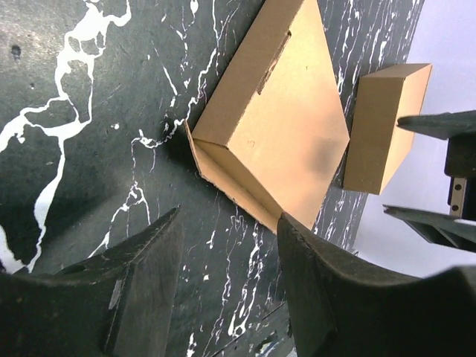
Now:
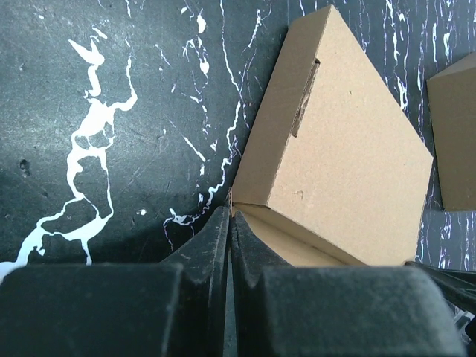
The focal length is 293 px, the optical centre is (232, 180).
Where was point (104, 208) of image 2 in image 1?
[84, 114]
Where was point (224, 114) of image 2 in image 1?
[201, 56]
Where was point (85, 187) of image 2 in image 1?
[70, 88]
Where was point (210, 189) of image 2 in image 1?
[176, 121]
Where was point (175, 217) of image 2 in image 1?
[142, 138]
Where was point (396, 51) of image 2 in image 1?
[345, 44]
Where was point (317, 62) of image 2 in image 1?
[289, 34]
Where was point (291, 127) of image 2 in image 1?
[258, 85]
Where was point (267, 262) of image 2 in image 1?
on the gripper
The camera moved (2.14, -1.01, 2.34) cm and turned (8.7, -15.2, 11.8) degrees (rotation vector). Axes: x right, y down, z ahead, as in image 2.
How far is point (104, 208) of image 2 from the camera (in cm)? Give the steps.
Match in image 1: (84, 114)
Lens distortion: small
Without the rotation = (84, 114) rotated by (-8.7, 15.2, -11.8) degrees = (168, 184)
Shift in x = 168 - 104 = 64 px
Pixels from centre = 168 - 232 = -64 px
Depth = (focal length * move right - pixels from centre * move ahead) / shift = (293 * 2.14 - (-64) * 2.34) / 64 = (627.02 - (-149.76)) / 64 = 776.78 / 64 = 12.1 cm
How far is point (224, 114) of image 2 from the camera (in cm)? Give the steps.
Match in image 1: (201, 56)
Lens distortion: small
Without the rotation = (201, 56) rotated by (-8.7, 15.2, -11.8) degrees = (259, 106)
Shift in x = 259 - 224 = 35 px
Pixels from centre = 259 - 232 = 27 px
Depth = (focal length * move right - pixels from centre * move ahead) / shift = (293 * 2.14 - 27 * 2.34) / 35 = (627.02 - 63.18) / 35 = 563.84 / 35 = 16.1 cm
